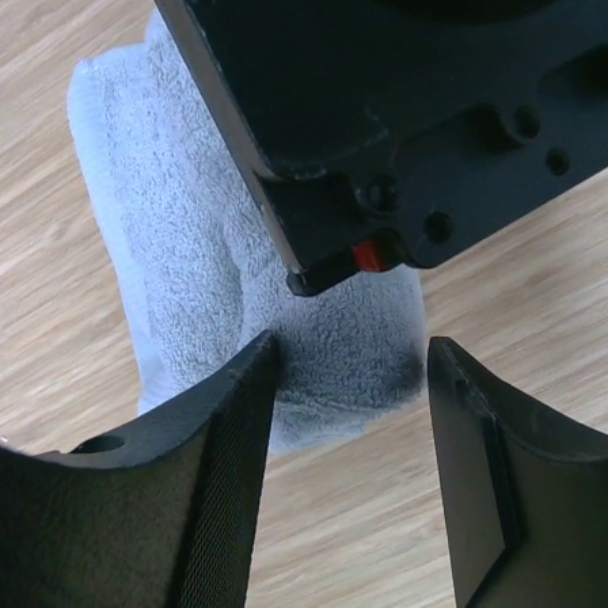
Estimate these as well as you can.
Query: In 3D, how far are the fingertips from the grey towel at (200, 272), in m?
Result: Something like 0.057 meters.
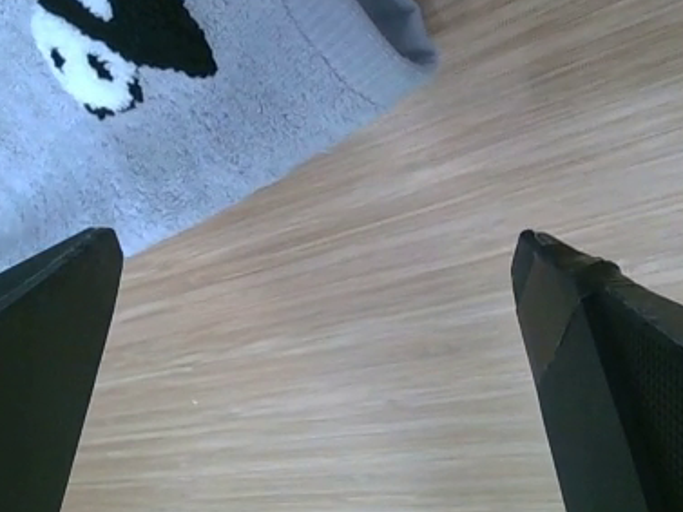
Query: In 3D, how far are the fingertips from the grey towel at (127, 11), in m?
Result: Something like 0.090 meters.
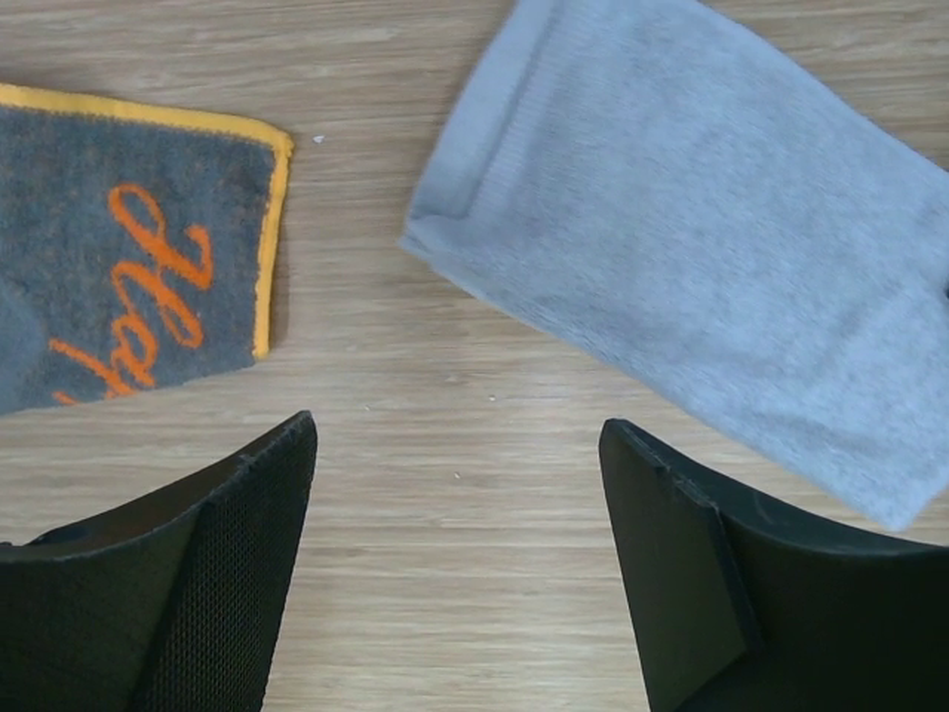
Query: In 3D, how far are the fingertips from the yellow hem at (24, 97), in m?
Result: Something like 0.234 meters.
